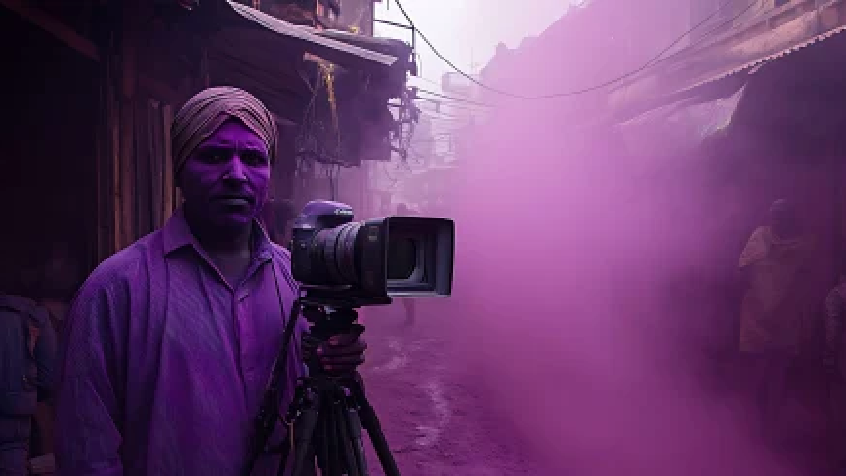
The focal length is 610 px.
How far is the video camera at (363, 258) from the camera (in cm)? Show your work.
Edge pixels: (290, 247), (454, 265)
Physical size ~ 39.4 cm
Size in pixels = sqrt((454 - 290)**2 + (265 - 247)**2) = 165 px
Depth = focal length * physical size / size in pixels = 610 * 39.4 / 165 = 145.7 cm
